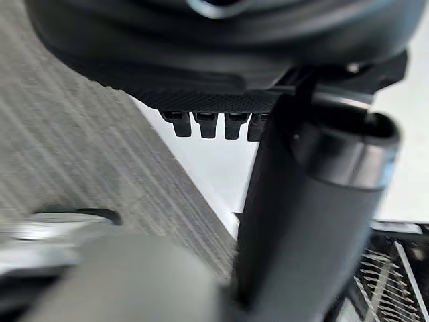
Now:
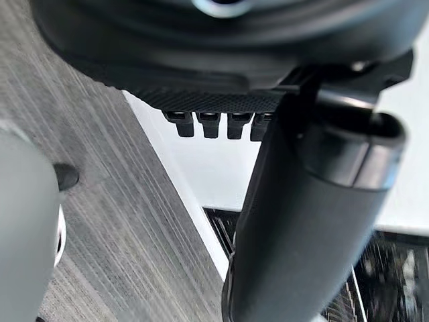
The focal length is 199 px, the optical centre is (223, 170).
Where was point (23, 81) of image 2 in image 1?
[54, 119]
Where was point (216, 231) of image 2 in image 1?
hidden
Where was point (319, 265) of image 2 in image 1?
on the gripper
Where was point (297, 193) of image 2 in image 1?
on the gripper
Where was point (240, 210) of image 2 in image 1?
hidden
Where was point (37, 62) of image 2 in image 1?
[63, 99]
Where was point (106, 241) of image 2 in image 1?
hidden
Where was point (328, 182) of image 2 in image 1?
on the gripper
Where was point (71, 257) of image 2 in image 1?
hidden
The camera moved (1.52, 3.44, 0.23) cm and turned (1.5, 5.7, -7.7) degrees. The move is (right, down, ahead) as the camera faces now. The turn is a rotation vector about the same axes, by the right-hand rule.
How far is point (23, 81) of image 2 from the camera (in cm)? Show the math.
In image 1: (54, 119)
Lens distortion: too large to triangulate
Depth by eye ≈ 46.3 cm
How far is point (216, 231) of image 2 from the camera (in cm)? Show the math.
In image 1: hidden, so can't triangulate
Depth by eye ≈ 63.6 cm
